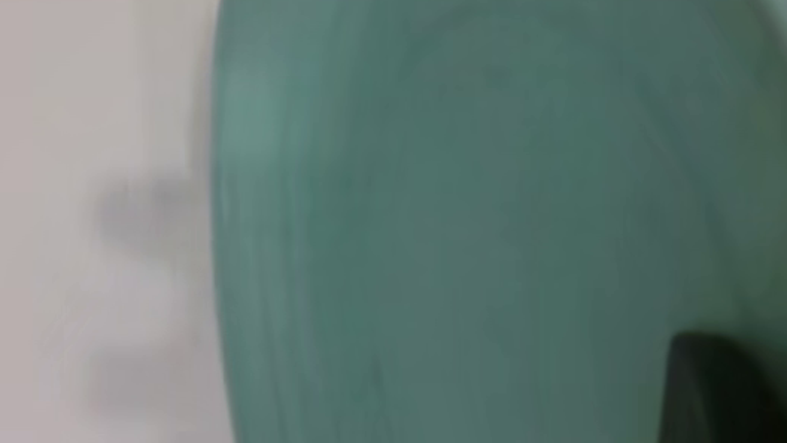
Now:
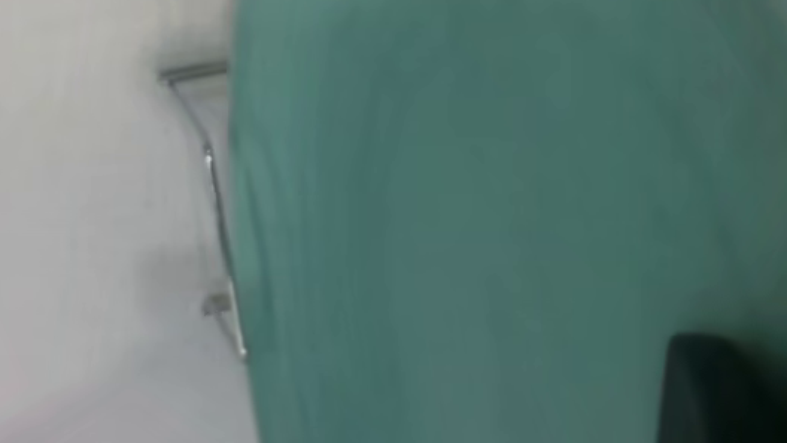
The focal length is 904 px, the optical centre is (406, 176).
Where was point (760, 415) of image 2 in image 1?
on the gripper
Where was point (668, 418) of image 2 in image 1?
on the gripper
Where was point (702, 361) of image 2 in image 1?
on the gripper
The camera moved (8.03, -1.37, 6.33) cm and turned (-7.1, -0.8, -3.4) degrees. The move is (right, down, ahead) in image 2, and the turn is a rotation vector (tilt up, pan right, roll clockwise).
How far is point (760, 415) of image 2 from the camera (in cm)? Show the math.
Match in image 1: it moves with the camera, so can't triangulate
Depth ≈ 10.1 cm
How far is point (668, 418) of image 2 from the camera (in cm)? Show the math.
Match in image 1: it moves with the camera, so can't triangulate
Depth ≈ 12.4 cm
